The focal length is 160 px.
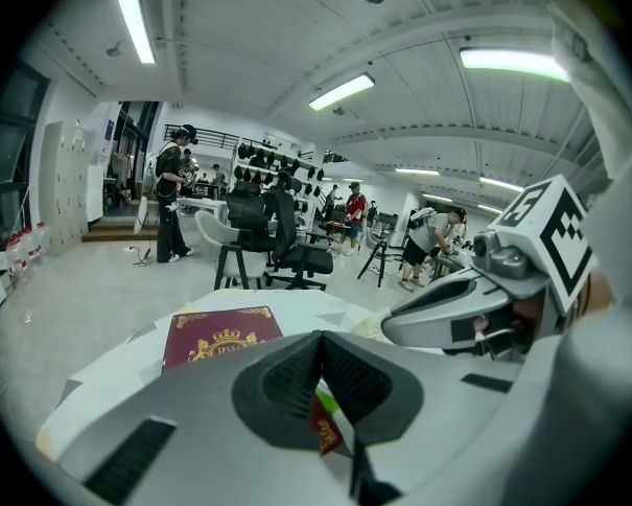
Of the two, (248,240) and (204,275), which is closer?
(248,240)

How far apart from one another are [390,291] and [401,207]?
3.545 m

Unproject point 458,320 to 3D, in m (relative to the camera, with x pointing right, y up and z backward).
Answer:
(0.101, -0.048, -0.084)

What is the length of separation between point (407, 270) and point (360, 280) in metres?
0.895

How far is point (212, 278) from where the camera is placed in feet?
5.135

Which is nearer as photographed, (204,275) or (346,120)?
(204,275)

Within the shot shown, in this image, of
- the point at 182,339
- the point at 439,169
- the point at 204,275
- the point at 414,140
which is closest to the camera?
the point at 182,339

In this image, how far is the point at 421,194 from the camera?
4.620 metres

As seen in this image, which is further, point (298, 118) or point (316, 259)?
point (298, 118)

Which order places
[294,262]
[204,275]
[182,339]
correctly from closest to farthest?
1. [182,339]
2. [294,262]
3. [204,275]

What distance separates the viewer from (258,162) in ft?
8.798

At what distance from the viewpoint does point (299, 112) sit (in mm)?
2656

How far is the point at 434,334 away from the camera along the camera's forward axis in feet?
0.315

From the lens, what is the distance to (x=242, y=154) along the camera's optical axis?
2.415 metres

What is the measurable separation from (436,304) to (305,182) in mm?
3623

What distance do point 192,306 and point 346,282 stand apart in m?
2.071

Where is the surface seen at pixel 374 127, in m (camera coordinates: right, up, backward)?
(1.196, 2.601, -2.631)

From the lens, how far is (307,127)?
3.243 metres

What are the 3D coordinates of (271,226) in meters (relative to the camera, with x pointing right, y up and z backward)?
(-0.595, 0.354, -2.031)

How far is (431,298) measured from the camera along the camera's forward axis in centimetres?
13.3

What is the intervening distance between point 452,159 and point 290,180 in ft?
12.877

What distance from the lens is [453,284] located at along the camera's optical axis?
12.3cm

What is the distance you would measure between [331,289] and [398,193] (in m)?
4.293
